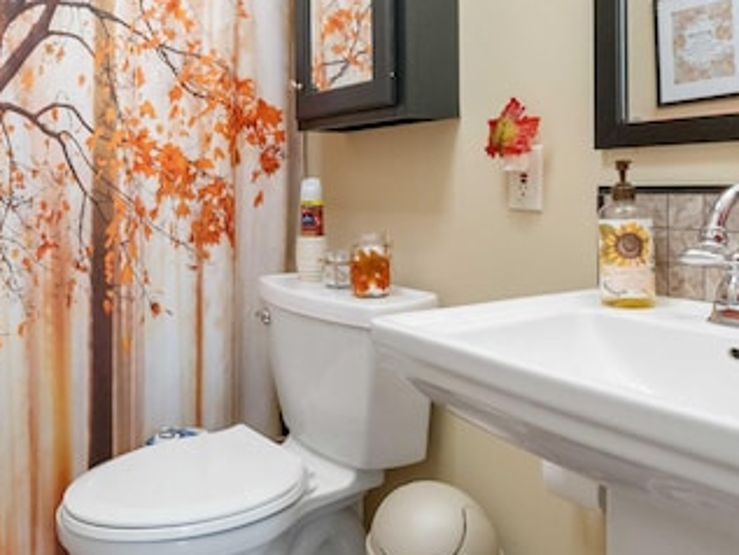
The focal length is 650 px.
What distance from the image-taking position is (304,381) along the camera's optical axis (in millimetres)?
1430

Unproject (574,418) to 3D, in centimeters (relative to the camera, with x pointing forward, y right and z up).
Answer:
(64, 17, -12)

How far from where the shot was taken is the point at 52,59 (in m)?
1.34

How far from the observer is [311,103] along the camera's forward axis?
151 centimetres

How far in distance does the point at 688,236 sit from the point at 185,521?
0.88 m

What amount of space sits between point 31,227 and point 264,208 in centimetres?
61

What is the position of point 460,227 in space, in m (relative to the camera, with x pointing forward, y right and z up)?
(1.36, 0.17, 0.11)

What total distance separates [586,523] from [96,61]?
52.7 inches

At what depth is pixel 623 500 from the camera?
86 cm

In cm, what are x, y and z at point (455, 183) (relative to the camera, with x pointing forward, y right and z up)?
(137, 16, 20)

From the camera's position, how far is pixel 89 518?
106cm

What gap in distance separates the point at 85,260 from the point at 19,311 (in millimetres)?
189

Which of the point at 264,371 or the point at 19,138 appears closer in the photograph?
the point at 19,138

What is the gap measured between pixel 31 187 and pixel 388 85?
0.83 meters

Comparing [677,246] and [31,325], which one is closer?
[677,246]

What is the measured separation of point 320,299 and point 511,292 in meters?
0.36

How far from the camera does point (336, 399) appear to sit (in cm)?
138

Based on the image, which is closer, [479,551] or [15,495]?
[479,551]

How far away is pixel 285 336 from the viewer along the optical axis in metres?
1.45

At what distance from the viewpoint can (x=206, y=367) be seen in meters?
1.65

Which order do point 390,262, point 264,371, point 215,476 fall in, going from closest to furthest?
point 215,476, point 390,262, point 264,371

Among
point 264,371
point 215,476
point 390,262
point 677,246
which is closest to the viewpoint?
point 677,246

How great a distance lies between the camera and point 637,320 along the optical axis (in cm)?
96
